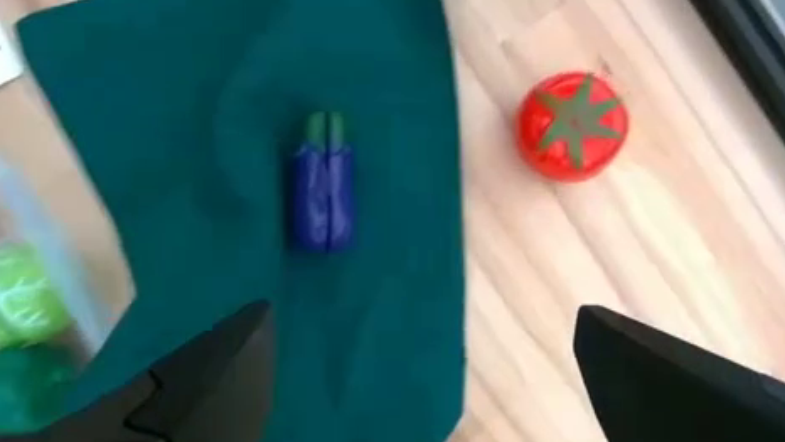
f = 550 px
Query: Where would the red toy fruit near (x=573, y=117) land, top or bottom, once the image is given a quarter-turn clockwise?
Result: bottom
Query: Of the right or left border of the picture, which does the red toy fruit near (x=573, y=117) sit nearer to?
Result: right
